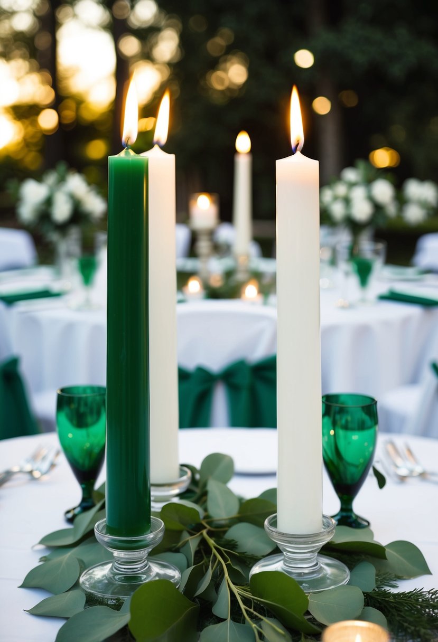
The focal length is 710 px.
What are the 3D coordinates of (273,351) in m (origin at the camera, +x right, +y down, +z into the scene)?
(0.19, 0.10, 2.43)

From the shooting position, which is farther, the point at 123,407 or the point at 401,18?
the point at 401,18

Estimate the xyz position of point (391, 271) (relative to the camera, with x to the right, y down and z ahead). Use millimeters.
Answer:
(852, -244, 3523)

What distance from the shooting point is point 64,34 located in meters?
15.8

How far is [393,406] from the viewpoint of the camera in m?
2.58

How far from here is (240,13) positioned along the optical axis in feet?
43.3

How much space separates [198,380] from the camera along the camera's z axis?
2205mm

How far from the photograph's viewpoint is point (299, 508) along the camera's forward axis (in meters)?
0.72

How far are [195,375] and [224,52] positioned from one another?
1314 cm

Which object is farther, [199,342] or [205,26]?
[205,26]

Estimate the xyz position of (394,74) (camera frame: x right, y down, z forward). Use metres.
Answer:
(3.01, -4.24, 12.26)

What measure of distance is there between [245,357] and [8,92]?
17411mm

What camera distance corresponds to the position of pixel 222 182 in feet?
56.0

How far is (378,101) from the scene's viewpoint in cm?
1398

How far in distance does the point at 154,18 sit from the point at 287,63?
2985 mm

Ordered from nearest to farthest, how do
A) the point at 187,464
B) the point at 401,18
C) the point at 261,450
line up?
1. the point at 187,464
2. the point at 261,450
3. the point at 401,18

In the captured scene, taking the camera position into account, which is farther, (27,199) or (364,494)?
(27,199)

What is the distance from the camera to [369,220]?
11.4 ft

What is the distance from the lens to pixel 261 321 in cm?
241

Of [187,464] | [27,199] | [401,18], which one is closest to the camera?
[187,464]

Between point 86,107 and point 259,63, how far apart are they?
903 cm

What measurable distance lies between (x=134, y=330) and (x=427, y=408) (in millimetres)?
1876

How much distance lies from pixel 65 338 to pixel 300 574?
193cm
